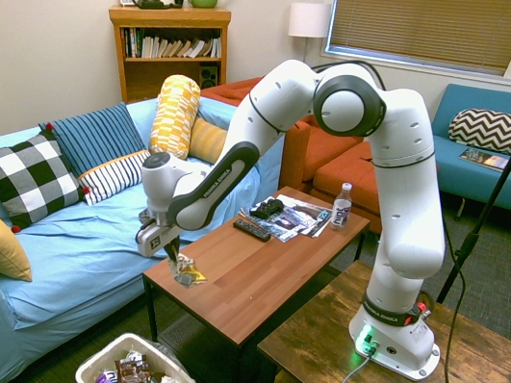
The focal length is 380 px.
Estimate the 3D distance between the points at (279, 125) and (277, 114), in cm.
2.4
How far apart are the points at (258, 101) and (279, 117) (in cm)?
5.1
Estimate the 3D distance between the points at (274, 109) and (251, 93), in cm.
5.9
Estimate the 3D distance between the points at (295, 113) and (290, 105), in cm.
2.5
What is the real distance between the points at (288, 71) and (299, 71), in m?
0.023
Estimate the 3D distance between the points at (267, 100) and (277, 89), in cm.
2.6
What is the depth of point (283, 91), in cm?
70.4
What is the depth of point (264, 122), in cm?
73.7
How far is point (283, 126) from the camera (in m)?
0.750
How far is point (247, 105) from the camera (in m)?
0.741
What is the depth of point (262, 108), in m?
0.725
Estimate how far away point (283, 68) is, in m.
0.707
